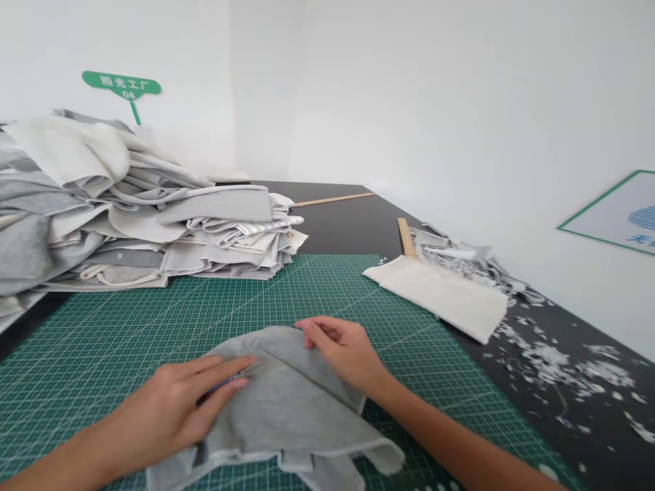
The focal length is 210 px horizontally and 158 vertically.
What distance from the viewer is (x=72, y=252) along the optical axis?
10.31 inches

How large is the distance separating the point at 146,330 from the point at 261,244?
0.242m

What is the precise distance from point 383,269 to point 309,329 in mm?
271

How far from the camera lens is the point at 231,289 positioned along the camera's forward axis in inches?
14.27

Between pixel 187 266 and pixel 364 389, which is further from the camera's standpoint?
pixel 187 266

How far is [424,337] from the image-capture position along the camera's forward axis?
0.372 metres

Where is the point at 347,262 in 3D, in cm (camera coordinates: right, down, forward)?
(4.2, 5.2, 50.9)

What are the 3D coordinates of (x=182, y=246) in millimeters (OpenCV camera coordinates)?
(-285, 3, 366)

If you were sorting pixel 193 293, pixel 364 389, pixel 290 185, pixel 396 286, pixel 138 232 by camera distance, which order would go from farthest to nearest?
1. pixel 290 185
2. pixel 396 286
3. pixel 193 293
4. pixel 138 232
5. pixel 364 389

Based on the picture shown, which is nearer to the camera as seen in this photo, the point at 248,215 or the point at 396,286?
the point at 248,215

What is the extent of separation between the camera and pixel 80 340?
225 mm

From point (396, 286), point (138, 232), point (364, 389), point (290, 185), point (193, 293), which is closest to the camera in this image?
point (364, 389)

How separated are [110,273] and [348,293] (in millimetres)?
430

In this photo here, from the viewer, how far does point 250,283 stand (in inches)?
15.15

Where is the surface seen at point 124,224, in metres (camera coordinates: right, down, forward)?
(-0.325, -0.044, 0.278)

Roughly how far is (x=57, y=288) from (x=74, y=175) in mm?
257

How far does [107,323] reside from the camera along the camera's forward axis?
9.96 inches

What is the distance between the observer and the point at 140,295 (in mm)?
303

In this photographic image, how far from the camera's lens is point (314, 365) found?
0.275 m

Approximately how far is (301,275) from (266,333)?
0.578 feet

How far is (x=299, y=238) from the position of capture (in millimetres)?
462

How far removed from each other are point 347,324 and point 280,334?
9.5 cm

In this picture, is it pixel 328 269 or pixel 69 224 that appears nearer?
pixel 69 224
